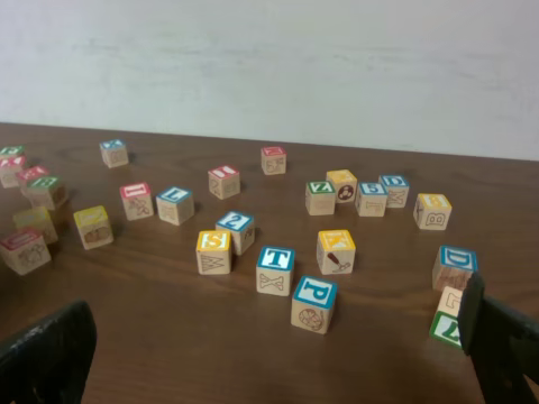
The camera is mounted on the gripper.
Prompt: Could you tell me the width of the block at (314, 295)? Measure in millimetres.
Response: It measures about 30 millimetres.

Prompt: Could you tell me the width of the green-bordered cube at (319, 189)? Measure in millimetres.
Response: It measures about 34 millimetres.

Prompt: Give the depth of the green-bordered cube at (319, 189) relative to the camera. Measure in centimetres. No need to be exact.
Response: Somewhere near 42 centimetres.

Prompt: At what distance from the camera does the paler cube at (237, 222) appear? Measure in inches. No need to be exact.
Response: About 14 inches from the camera.

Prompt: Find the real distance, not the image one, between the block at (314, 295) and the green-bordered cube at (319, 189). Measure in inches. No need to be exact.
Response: I get 7 inches.

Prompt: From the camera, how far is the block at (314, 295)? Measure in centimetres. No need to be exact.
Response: Roughly 28 centimetres from the viewpoint.

